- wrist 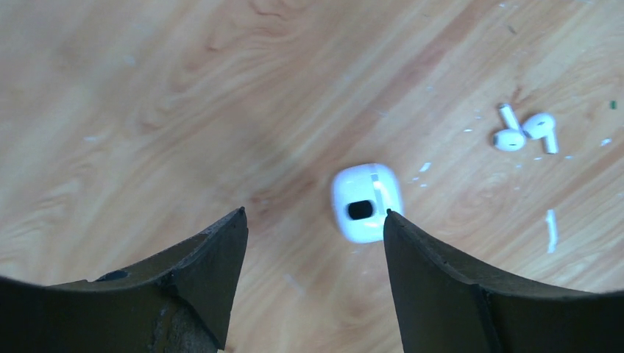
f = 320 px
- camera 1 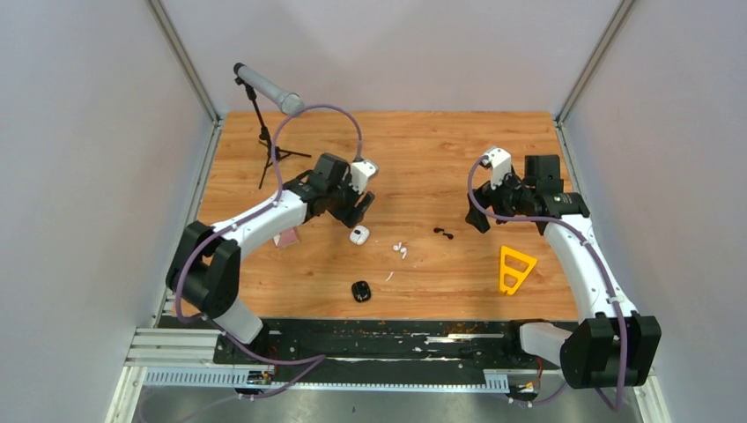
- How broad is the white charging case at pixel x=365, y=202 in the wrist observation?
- The span of the white charging case at pixel x=365, y=202 in the wrist observation from edge to edge is 0.045 m.
